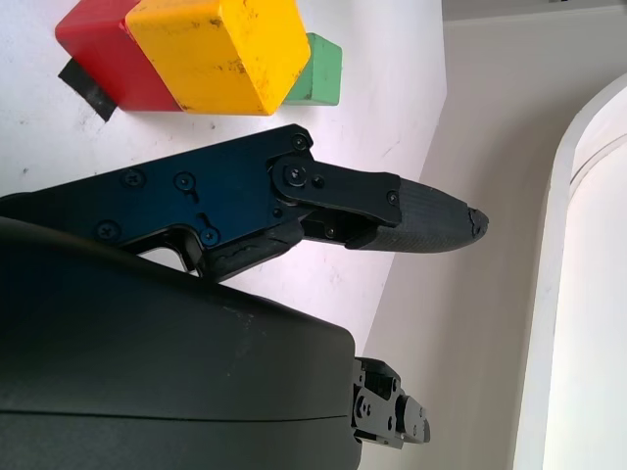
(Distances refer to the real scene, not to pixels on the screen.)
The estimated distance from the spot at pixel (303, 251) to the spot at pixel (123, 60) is 27.1 cm.
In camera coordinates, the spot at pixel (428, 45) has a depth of 71.0 cm.
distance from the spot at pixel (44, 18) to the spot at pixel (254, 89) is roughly 10.4 cm
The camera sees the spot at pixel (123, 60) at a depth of 16.7 cm.
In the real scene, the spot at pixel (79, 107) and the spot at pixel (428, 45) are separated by 67.7 cm, point to point.
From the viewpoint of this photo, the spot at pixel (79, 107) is 18.7 cm away.
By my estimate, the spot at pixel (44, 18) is 16.8 cm from the camera.
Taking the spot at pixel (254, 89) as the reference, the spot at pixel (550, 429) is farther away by 53.4 cm.
